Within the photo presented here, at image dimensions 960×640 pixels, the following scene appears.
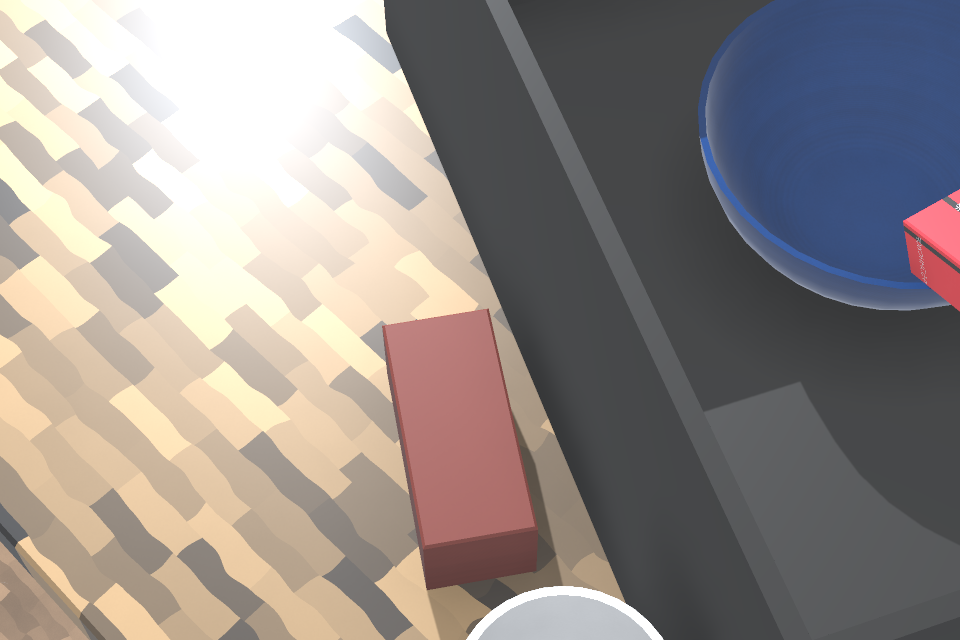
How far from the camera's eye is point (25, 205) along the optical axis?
0.753 meters

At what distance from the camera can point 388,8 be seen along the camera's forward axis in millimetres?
779

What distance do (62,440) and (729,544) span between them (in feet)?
1.030

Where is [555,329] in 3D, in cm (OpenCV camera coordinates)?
(2.8, 0.4, 63.1)

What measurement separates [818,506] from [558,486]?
0.102 meters

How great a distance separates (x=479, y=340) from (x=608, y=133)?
5.78 inches

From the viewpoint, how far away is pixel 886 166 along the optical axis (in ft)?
2.464

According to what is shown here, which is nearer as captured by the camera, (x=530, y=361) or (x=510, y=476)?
(x=510, y=476)

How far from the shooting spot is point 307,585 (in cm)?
65.6

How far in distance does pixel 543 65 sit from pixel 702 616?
1.073 feet

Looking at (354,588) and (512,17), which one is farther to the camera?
(354,588)

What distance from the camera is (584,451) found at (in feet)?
2.113

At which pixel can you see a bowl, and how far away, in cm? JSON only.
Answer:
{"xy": [836, 139], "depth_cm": 75.7}

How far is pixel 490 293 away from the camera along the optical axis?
0.726 meters

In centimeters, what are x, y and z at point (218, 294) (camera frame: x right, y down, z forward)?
(-11.1, -1.1, 72.7)

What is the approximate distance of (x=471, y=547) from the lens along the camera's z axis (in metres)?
0.628

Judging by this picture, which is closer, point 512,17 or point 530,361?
point 512,17

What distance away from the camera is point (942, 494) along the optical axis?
671mm
